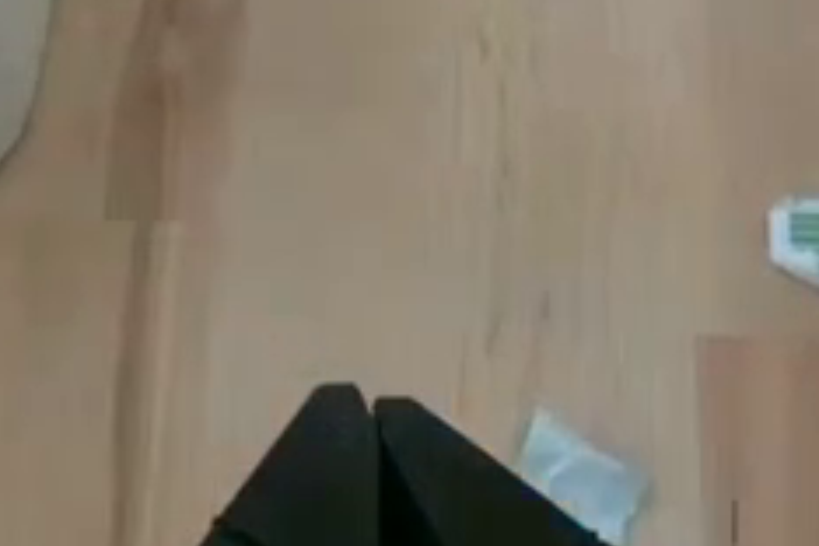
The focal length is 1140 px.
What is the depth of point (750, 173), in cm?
21.5
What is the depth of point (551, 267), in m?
0.210
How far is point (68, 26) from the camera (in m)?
0.233
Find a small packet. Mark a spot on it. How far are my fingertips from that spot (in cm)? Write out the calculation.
Where the fingertips would meet: at (384, 443), depth ≈ 11.0 cm
Small packet: at (582, 474), depth ≈ 19.6 cm
Ahead = object depth - fingertip depth = 19.6 - 11.0 = 8.6 cm
Right of the fingertips ≈ 4.2 cm
Down from the fingertips ≈ 2.1 cm
Distance = √(ahead² + right² + down²) = √(8.6² + 4.2² + 2.1²) = 9.8 cm
